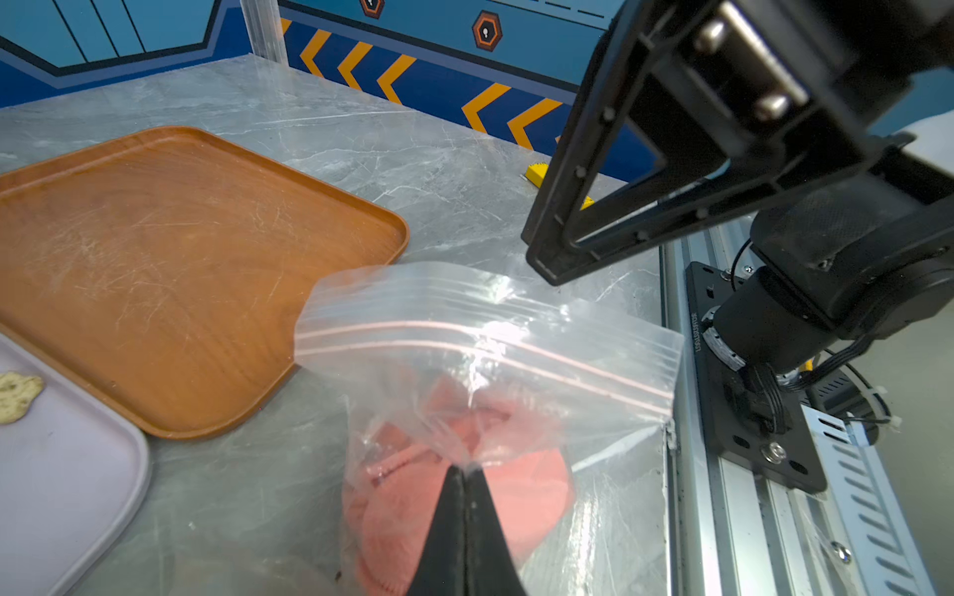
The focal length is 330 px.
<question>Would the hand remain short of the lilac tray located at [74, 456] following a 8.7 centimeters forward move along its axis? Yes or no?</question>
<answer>No.</answer>
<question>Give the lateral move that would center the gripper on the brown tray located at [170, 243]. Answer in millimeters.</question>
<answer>Left 233 millimeters.</answer>
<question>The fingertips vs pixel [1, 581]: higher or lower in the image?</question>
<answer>Higher.</answer>
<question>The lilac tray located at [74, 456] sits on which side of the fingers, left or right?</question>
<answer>Left.</answer>
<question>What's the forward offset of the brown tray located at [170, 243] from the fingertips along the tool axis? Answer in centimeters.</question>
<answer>About 18.9 centimeters.</answer>
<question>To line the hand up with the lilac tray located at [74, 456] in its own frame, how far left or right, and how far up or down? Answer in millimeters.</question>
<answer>Left 192 millimeters, down 53 millimeters.</answer>
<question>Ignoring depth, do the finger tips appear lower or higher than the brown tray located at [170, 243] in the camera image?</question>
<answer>Lower.</answer>
